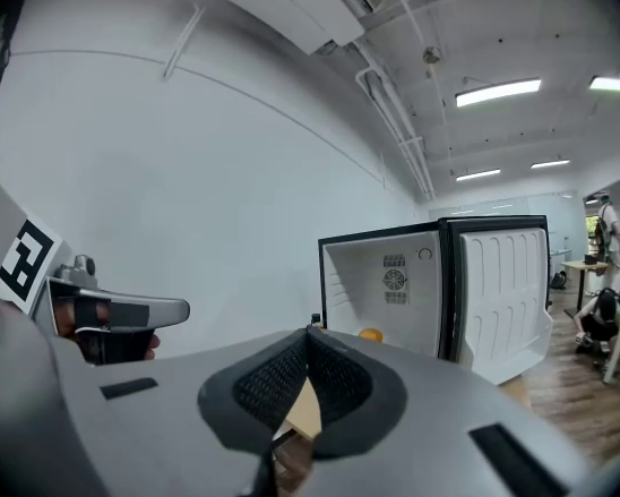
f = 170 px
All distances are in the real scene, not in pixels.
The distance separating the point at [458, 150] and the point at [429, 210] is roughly 1.809 meters.
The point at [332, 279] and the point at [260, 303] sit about 0.362 meters from each other.
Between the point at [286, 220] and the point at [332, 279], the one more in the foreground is the point at [332, 279].
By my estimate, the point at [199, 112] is 0.555 meters from the camera.
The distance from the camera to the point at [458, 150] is 2.788 meters.
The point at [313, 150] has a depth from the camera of 1.117 meters.
